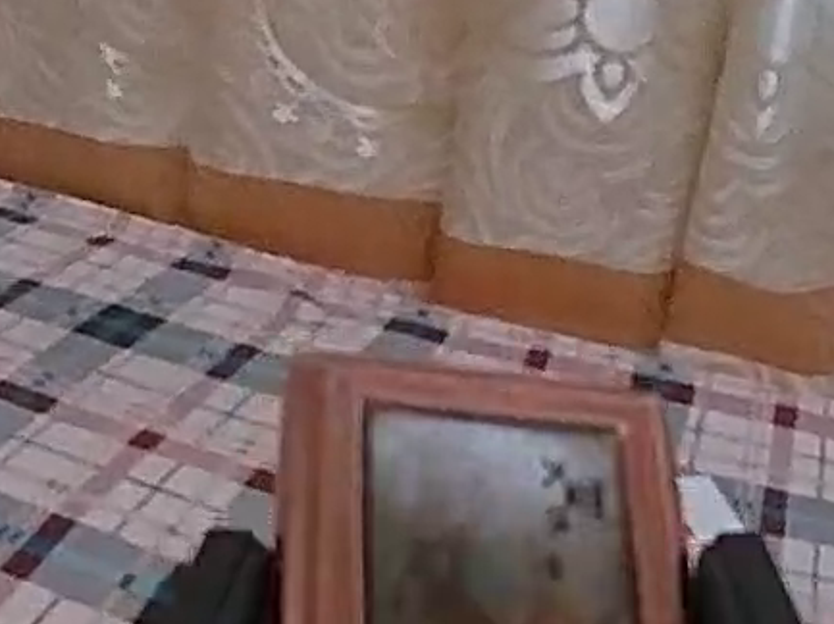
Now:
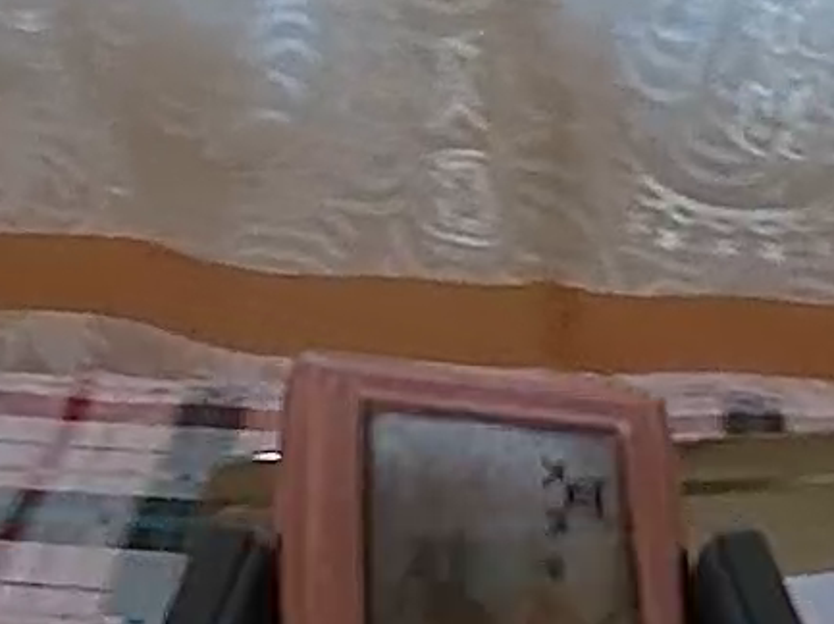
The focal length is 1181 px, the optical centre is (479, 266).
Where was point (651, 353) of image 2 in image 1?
out of view
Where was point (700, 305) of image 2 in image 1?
out of view
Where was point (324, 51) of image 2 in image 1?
out of view
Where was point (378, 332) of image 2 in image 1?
out of view
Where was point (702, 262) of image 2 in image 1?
out of view
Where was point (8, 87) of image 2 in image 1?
out of view
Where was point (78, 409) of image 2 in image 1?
out of view
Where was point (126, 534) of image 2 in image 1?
out of view
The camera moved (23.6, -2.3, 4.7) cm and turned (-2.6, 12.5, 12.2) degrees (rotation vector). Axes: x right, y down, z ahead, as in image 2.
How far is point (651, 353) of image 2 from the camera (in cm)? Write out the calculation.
Same point in image 1: out of view, so can't triangulate
Estimated depth ~ 39.0 cm
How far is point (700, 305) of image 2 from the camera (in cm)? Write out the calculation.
Same point in image 1: out of view, so can't triangulate
Estimated depth ~ 38.4 cm
